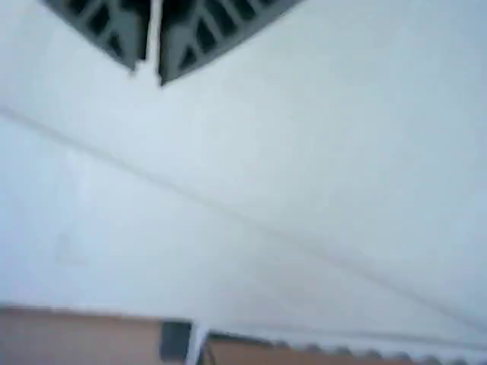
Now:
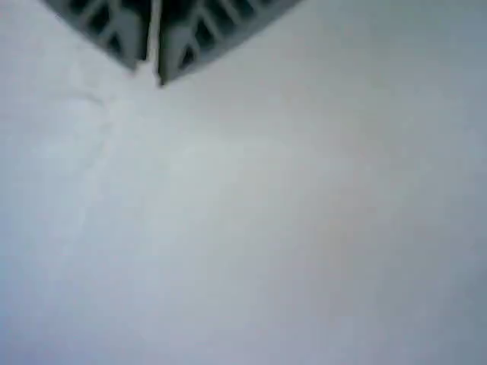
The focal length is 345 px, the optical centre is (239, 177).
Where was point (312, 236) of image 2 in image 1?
[326, 284]
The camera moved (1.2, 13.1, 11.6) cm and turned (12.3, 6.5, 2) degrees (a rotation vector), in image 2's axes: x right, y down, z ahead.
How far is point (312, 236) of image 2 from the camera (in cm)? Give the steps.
In image 1: (326, 284)
Lens distortion: small
Without the rotation = (326, 284) rotated by (-12.3, -6.5, -2) degrees = (297, 366)
Shift in y = 366 - 236 = 130 px
Pixels from centre = 366 - 177 = 189 px
Depth = (focal length * move down - pixels from centre * move ahead) / shift = (345 * 13.1 - 189 * 11.6) / 130 = (4519.5 - 2192.4) / 130 = 2327.1 / 130 = 17.9 cm
